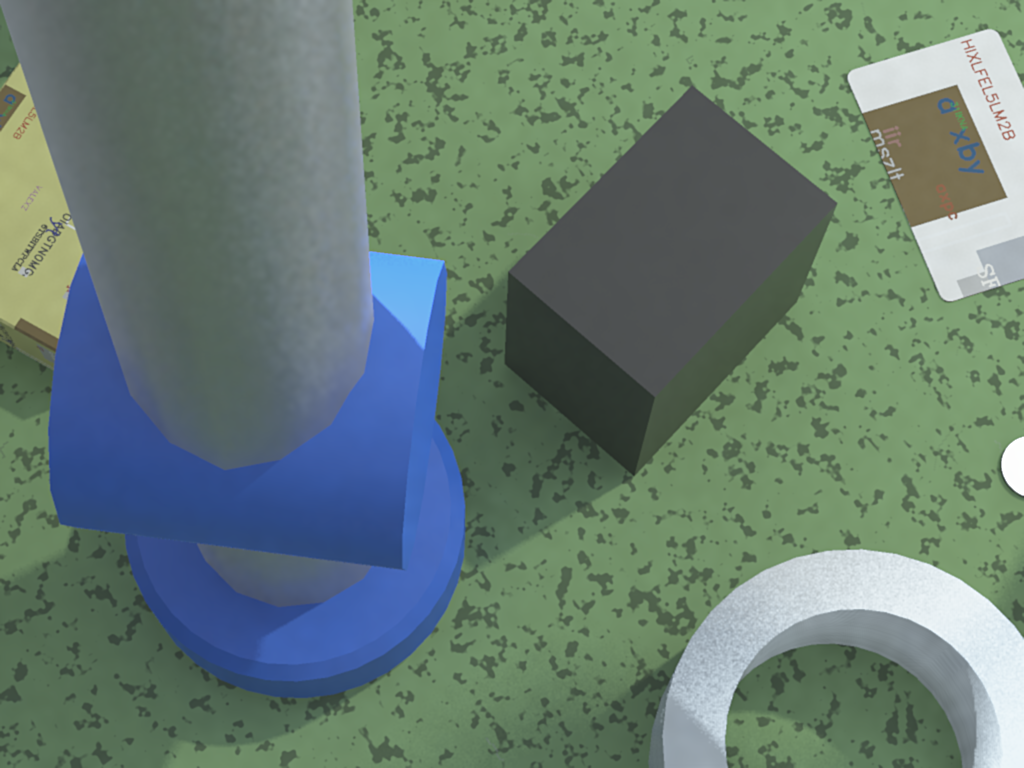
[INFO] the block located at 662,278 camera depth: 57.4cm.
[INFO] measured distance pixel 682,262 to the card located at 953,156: 14.2cm.
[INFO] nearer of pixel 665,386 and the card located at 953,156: Pixel 665,386.
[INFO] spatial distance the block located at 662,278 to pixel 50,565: 20.6cm.
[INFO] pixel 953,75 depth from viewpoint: 68.2cm.
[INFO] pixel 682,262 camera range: 57.6cm.
